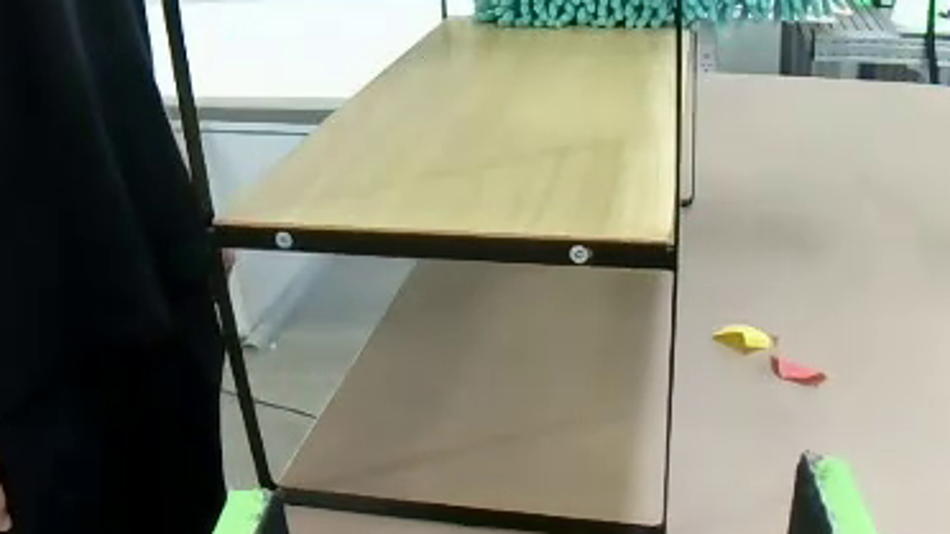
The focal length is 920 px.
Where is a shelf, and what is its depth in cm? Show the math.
Location: (494, 129)
Endpoints: (315, 129), (675, 139)
Apparent size = √((675 − 315)² + (139 − 129)²) = 360 px
Actual size ≈ 18.9 cm
Depth = focal length × actual size / apparent size = 920 × 18.9 / 360 = 48.3 cm
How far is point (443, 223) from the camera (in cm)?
37.8
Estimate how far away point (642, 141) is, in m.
0.45
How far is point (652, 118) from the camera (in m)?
0.48
